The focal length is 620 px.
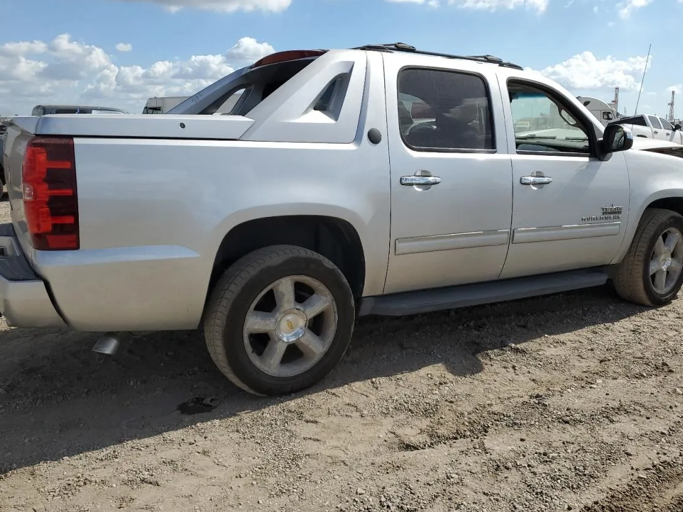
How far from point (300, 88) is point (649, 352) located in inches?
109

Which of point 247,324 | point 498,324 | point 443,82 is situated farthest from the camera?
point 498,324

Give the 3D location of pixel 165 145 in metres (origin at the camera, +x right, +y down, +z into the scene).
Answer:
(-0.81, -0.51, 2.88)

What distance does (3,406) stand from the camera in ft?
10.9

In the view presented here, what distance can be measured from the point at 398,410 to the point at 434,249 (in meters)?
0.98

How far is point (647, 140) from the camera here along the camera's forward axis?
5.22m

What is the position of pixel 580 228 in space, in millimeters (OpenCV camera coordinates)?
(1661, -189, 4323)

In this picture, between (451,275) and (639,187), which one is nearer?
(451,275)

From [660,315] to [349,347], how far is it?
2.50 metres

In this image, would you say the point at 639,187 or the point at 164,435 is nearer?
the point at 164,435

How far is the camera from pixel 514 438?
2.96 meters

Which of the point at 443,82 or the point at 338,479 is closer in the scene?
the point at 338,479

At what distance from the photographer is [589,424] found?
10.1 feet

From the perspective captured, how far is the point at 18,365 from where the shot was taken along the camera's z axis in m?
3.85

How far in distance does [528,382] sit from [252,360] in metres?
1.60

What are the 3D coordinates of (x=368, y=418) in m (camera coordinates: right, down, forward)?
(0.14, 0.83, 3.21)

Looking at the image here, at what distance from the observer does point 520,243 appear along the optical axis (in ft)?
13.3

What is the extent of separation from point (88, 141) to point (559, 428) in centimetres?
258

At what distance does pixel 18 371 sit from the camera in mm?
3751

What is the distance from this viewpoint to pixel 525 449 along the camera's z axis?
9.33 feet

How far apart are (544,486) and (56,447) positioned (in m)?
2.21

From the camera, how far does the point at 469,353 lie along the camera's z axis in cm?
405

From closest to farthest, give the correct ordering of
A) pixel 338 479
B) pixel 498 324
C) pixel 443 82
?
pixel 338 479 < pixel 443 82 < pixel 498 324
